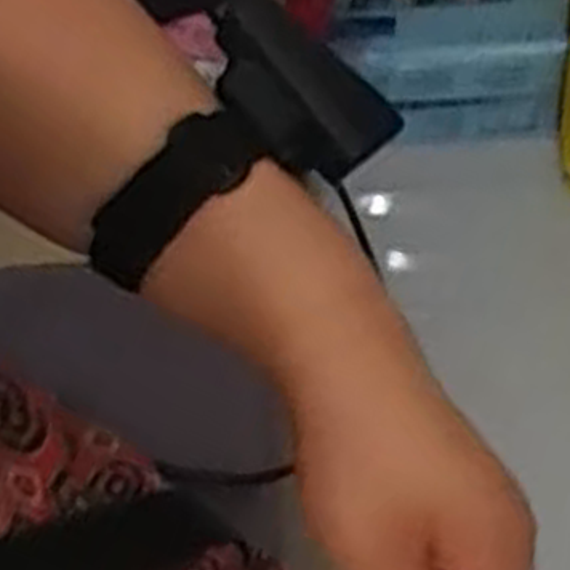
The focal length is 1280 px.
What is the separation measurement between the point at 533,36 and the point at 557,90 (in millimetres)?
72

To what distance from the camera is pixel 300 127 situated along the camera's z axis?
41.9cm

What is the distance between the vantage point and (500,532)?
39.6 cm

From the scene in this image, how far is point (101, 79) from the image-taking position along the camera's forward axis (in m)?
0.403

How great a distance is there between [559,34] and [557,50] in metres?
0.018

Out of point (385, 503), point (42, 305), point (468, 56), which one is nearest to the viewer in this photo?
point (385, 503)

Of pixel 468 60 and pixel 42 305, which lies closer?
pixel 42 305

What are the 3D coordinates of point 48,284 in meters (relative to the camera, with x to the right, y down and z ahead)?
(-0.119, -0.001, 0.661)

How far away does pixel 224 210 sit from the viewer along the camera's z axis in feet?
1.337

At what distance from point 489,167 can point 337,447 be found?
816 millimetres

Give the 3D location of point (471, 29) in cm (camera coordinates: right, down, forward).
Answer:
(15.9, -21.8, 107.4)

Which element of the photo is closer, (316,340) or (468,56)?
(316,340)

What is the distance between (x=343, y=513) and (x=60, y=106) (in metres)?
0.153

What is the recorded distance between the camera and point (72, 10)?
0.402m

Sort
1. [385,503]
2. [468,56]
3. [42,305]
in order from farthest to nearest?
1. [468,56]
2. [42,305]
3. [385,503]

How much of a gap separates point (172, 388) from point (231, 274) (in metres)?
0.267

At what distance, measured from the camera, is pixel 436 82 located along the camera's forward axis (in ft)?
3.673

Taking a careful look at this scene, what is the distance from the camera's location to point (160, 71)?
41.1 cm

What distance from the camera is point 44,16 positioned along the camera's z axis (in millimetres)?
397

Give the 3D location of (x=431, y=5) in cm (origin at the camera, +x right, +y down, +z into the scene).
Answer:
(12.2, -23.3, 104.9)

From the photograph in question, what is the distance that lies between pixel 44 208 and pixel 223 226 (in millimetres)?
63

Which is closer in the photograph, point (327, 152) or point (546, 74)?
point (327, 152)

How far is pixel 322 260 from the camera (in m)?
0.411
